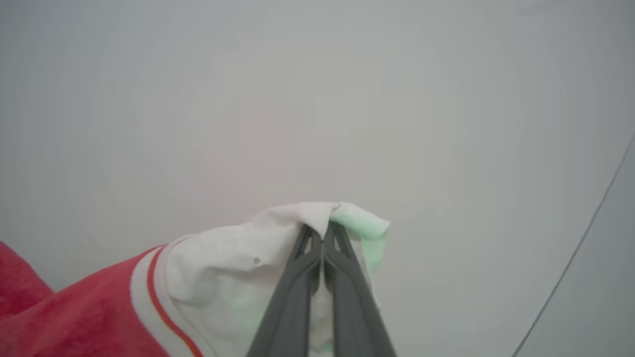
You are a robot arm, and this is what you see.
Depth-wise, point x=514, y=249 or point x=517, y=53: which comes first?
point x=517, y=53
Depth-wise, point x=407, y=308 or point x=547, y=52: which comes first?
point x=547, y=52
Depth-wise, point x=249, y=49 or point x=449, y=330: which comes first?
point x=249, y=49
